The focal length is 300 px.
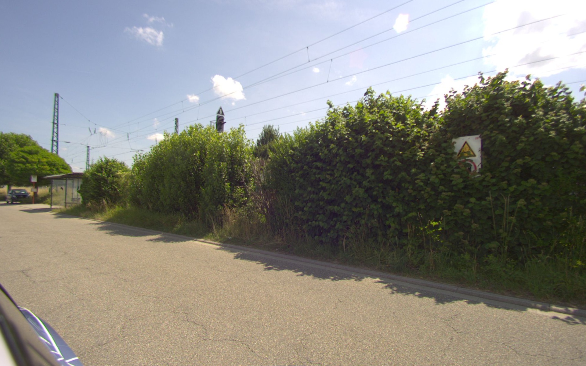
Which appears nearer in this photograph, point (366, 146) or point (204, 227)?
point (366, 146)

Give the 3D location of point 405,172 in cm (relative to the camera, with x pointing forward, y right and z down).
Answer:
(617, 237, -18)

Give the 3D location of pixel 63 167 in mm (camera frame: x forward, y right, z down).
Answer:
(32961, -24316, -1535)

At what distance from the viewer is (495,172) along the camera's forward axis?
5403 mm

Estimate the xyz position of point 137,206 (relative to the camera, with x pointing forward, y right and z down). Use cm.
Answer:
(1362, -677, 108)

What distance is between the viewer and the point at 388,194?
6.30 m

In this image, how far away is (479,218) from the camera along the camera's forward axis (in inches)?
209

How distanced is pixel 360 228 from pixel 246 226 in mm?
3240

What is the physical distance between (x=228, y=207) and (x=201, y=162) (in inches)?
94.3

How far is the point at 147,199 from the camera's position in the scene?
1269cm

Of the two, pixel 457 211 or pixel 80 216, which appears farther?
pixel 80 216

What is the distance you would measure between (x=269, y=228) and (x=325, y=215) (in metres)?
2.26

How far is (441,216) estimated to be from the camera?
572cm

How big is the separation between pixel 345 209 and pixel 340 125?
178cm

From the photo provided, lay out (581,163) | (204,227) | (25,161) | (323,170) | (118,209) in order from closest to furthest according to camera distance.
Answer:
1. (581,163)
2. (323,170)
3. (204,227)
4. (118,209)
5. (25,161)

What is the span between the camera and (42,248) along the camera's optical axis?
7.82m

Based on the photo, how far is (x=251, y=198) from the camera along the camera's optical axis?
9.96 metres

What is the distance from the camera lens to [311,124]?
24.9ft

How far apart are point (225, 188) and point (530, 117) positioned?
7.56m

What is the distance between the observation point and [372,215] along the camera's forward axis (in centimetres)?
634

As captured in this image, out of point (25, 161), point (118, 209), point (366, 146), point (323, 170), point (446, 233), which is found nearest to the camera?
point (446, 233)

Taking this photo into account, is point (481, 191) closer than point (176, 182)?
Yes

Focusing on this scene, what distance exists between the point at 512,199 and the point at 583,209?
106 centimetres
